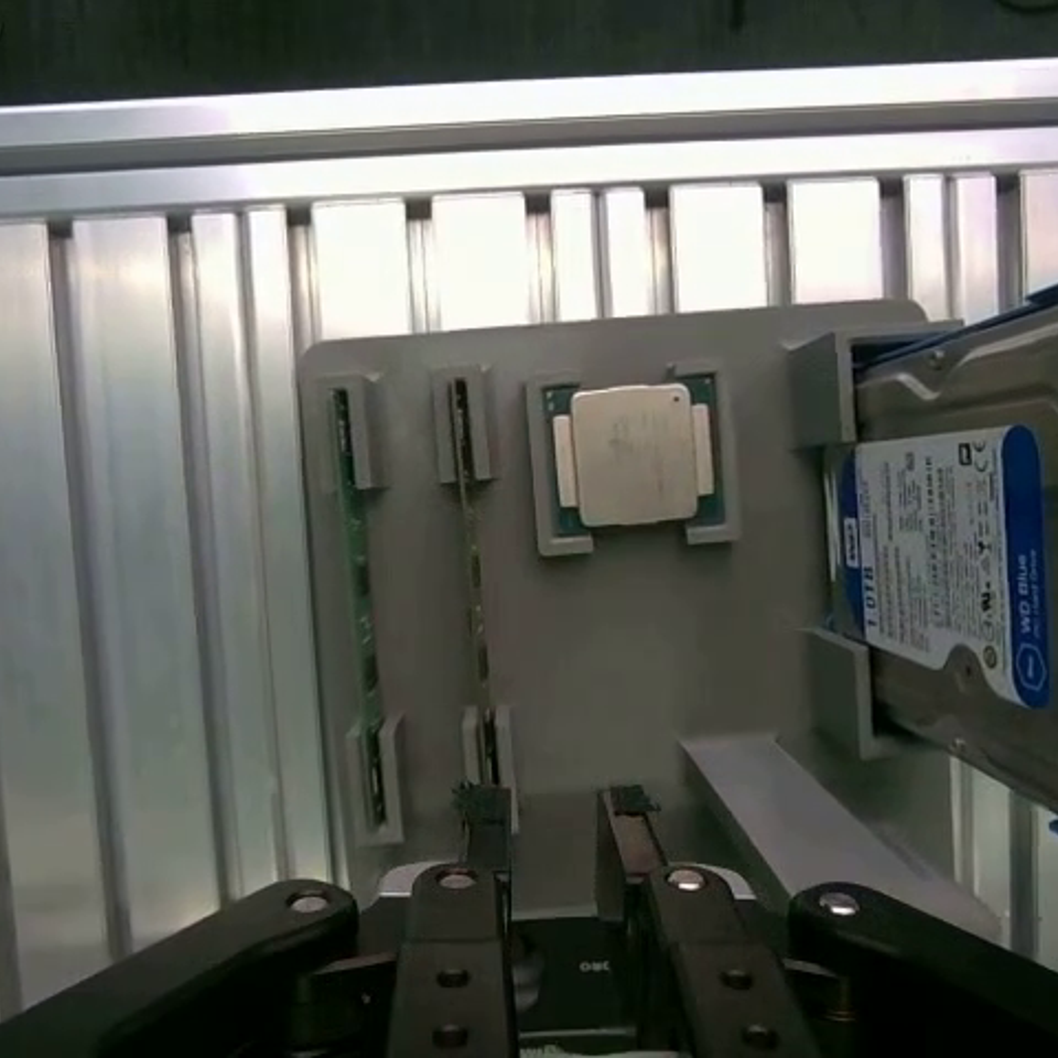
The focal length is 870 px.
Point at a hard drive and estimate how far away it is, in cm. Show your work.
Position in the image: (1012, 486)
Opposite edges: (1024, 314), (1024, 792)
Apparent span = 792 - 314 = 478 px
Physical span ≈ 10.0 cm
Distance from the camera = focal length * physical span / apparent span = 870 * 10.0 / 478 = 18.2 cm
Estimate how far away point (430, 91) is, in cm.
28.5
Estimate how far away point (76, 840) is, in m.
0.295
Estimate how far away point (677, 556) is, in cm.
28.7
